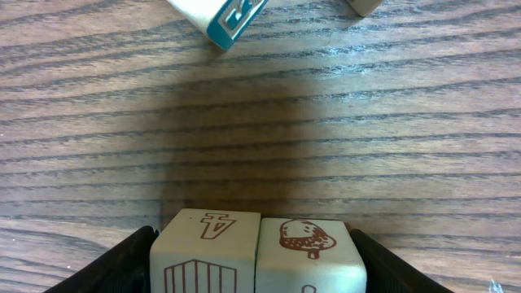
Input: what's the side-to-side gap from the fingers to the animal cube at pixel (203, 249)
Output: Left: 15 millimeters
